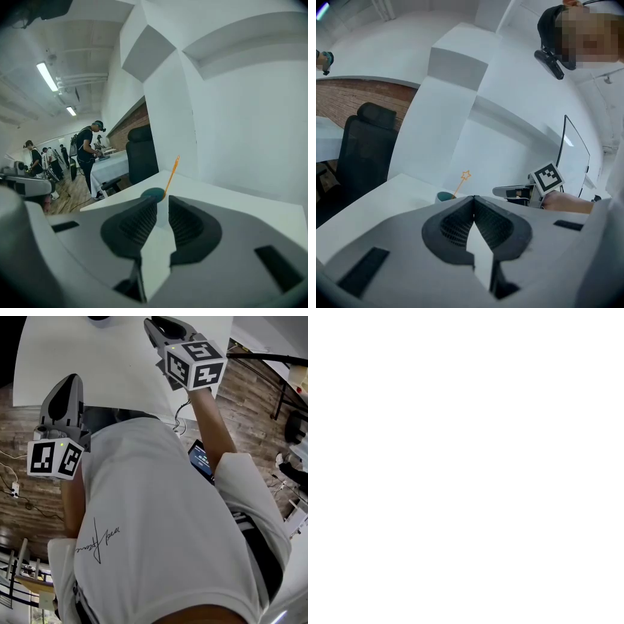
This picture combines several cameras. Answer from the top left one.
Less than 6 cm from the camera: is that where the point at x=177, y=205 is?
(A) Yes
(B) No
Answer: B
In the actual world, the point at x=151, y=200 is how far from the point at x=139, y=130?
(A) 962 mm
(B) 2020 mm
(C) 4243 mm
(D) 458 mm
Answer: A
